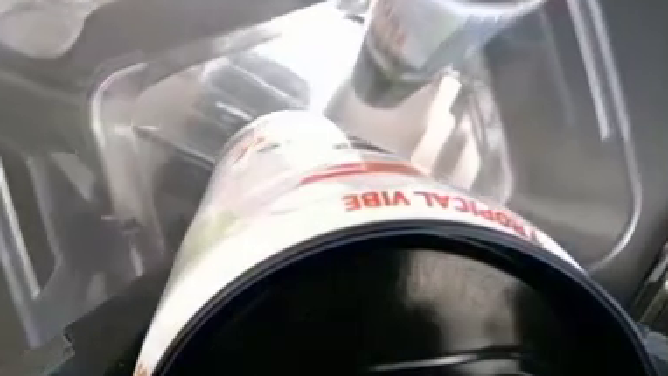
Q1. What's the camera depth reading for the spot at 102,226?
[1] 25 in
[2] 46 in
[3] 7 in
[4] 13 in
A1. 4

Q2. What's the camera depth reading for the spot at 322,44?
[1] 13 in
[2] 9 in
A2. 1

Q3. What's the camera depth reading for the spot at 333,81?
[1] 28 in
[2] 13 in
A3. 2

Q4. What's the camera depth reading for the spot at 144,224?
[1] 60 in
[2] 28 in
[3] 13 in
[4] 127 in
A4. 3

Q5. What's the camera depth reading for the spot at 247,121?
[1] 13 in
[2] 27 in
A5. 1

